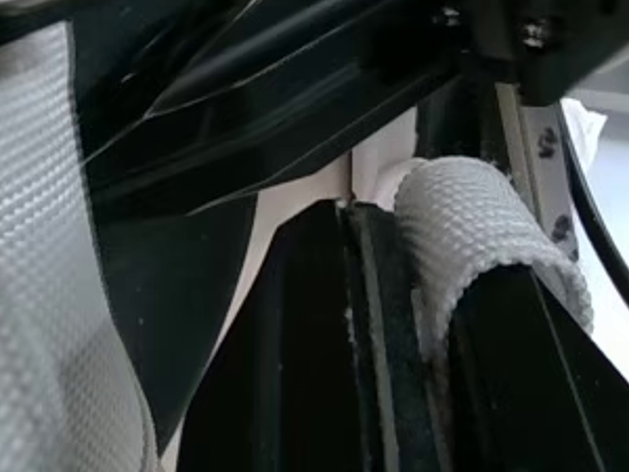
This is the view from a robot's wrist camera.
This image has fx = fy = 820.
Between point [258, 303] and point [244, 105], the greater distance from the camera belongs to point [244, 105].
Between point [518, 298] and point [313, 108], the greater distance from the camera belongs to point [313, 108].
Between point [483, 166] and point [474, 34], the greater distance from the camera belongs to point [474, 34].
